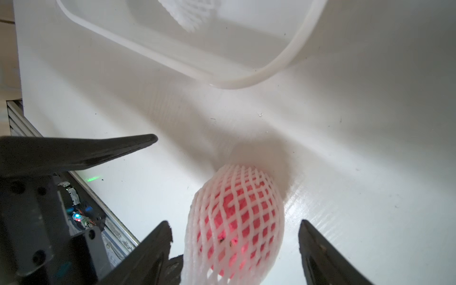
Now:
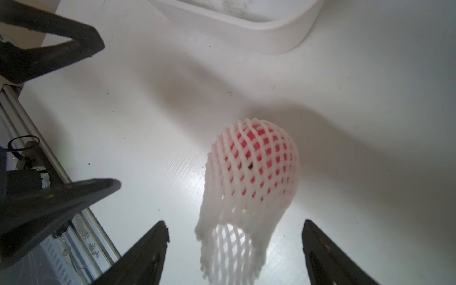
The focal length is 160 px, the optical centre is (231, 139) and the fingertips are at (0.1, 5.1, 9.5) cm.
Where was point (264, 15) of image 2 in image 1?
[240, 22]
